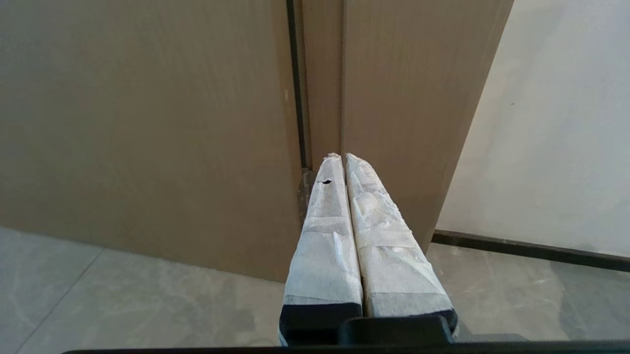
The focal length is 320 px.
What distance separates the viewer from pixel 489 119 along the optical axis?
61.8 cm

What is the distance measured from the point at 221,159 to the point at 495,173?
57.6 cm

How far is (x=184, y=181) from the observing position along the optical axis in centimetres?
61.9

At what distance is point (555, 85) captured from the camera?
21.54 inches

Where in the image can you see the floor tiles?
(123, 295)

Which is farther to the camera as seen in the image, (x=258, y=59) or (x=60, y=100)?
(x=60, y=100)

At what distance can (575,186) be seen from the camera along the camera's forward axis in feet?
2.221

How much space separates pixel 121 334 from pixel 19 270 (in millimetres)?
396

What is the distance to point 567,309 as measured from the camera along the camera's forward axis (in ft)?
2.427

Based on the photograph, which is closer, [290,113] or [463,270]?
[290,113]

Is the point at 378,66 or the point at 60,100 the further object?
the point at 60,100

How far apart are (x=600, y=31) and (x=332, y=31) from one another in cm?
41.3

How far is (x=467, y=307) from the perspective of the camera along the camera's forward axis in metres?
0.758

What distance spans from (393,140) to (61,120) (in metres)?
0.591

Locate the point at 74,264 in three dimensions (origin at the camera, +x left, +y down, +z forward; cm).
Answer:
(66.8, 22.9, 89.4)

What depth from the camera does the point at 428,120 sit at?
18.65 inches

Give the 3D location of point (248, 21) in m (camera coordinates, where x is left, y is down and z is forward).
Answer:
(0.078, -0.191, 0.381)

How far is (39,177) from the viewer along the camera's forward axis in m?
0.739
